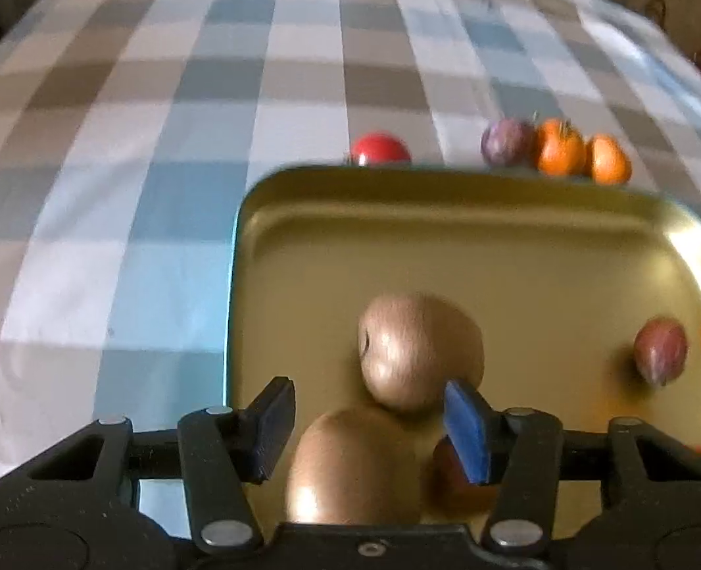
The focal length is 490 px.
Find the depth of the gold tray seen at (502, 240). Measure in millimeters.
275 millimeters.

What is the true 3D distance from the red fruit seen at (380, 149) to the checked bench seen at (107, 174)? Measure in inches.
6.6 inches.

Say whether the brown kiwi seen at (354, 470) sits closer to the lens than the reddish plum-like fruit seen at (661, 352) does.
Yes.

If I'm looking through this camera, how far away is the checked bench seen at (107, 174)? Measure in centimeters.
27.1 centimeters.

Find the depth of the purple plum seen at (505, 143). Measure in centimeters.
29.7 centimeters.

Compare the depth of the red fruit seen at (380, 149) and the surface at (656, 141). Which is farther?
The surface at (656, 141).

